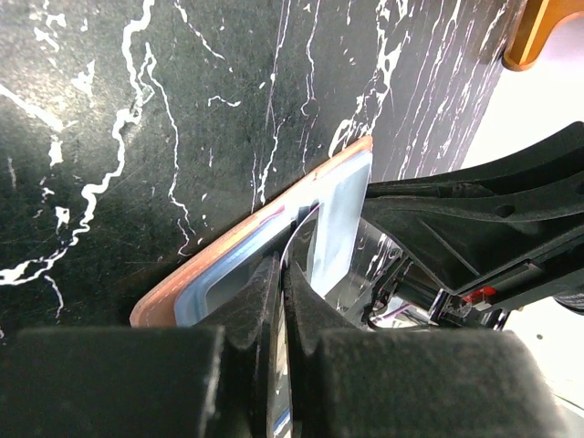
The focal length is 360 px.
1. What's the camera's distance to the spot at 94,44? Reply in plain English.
It's 69 mm away.
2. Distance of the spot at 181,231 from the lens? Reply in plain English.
Around 112 mm.
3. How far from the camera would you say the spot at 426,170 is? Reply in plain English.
Maybe 396 mm.
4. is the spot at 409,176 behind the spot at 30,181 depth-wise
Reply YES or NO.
YES
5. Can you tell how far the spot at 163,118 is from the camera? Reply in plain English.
89 mm.
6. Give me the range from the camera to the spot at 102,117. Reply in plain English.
It's roughly 76 mm from the lens.
